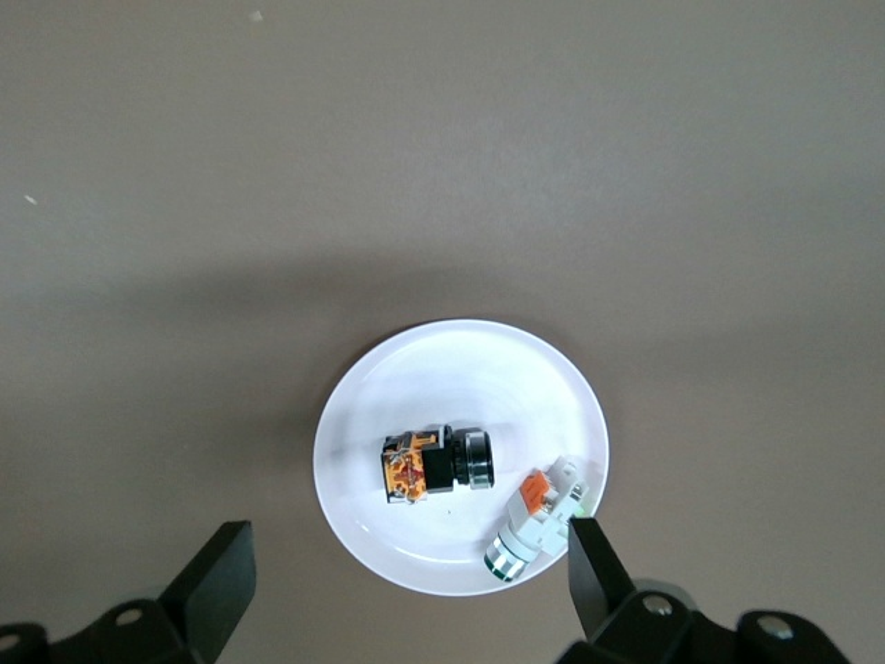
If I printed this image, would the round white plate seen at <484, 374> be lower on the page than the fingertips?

No.

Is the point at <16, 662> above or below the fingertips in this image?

Below.

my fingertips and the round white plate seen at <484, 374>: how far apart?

Approximately 0.180 meters.

